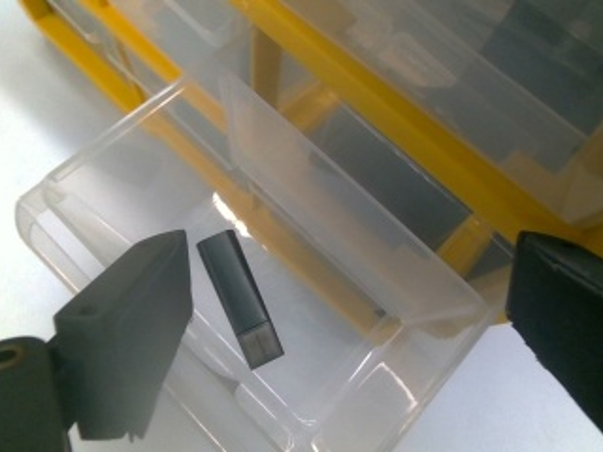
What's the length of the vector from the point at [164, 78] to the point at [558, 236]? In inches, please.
8.2 inches
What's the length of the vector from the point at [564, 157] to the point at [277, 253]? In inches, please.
9.2 inches
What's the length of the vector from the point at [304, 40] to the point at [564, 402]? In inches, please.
12.8 inches
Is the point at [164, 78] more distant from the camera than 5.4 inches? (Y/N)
Y
